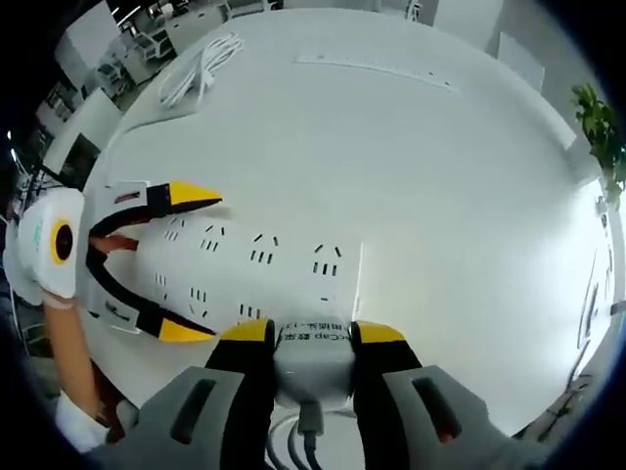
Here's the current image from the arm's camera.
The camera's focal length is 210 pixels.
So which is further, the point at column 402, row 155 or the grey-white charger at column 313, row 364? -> the point at column 402, row 155
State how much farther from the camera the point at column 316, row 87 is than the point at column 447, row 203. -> 54 millimetres
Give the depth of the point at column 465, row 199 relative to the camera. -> 178 millimetres
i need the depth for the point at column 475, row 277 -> 155 millimetres
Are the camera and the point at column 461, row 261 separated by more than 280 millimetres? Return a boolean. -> false
